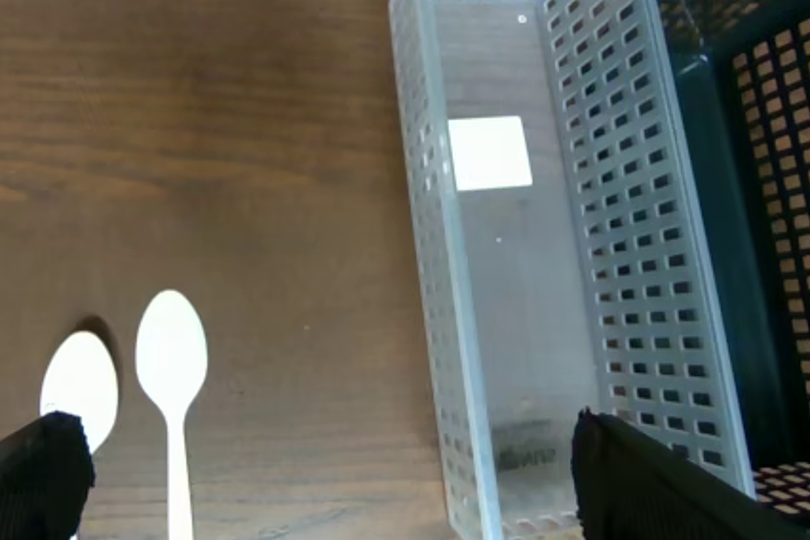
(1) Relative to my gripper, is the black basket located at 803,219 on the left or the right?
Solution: Right.
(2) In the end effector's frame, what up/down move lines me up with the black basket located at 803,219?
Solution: Down: 3.2 inches.
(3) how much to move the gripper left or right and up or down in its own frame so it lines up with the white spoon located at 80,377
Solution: Left: 4.9 inches, down: 5.3 inches.
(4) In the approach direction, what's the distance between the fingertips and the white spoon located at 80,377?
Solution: 7.0 inches.
